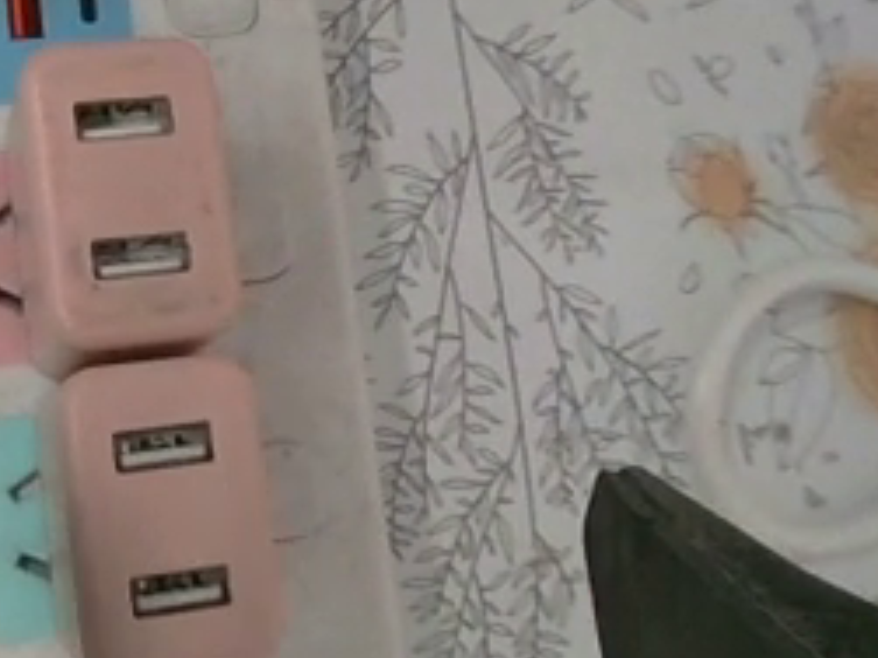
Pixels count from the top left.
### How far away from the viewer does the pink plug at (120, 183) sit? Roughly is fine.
7 inches.

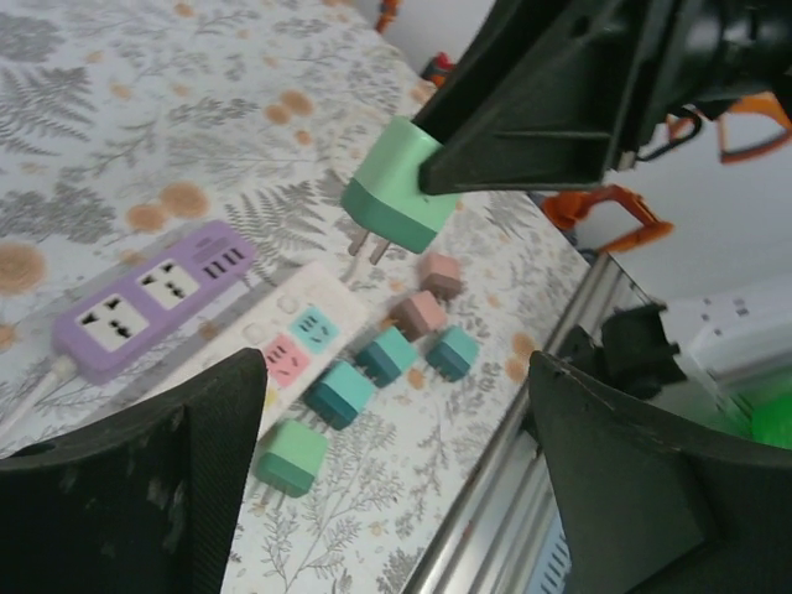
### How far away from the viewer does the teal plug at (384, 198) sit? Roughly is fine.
8 inches.

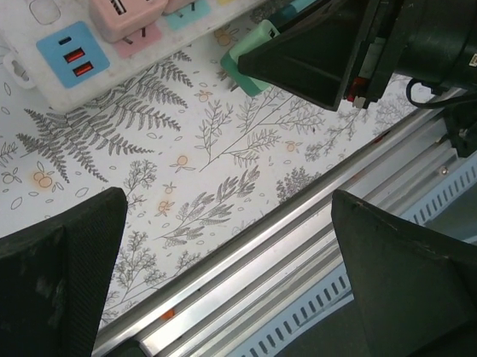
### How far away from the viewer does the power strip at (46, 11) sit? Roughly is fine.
8 inches.

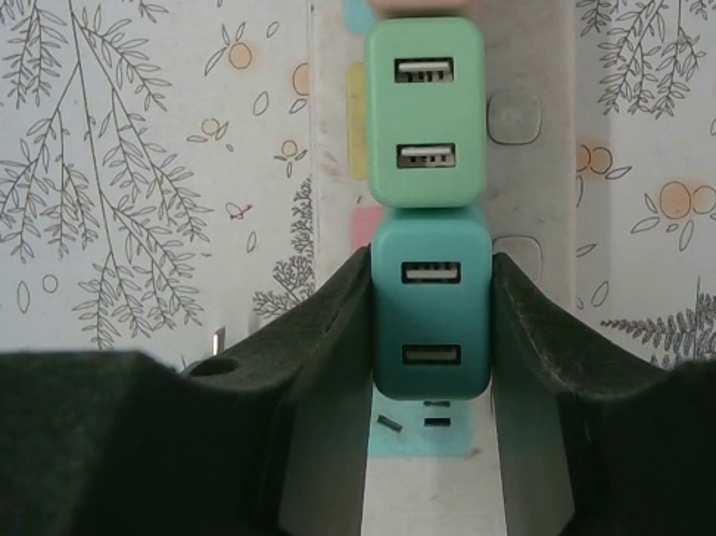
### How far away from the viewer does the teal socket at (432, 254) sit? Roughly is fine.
5 inches.

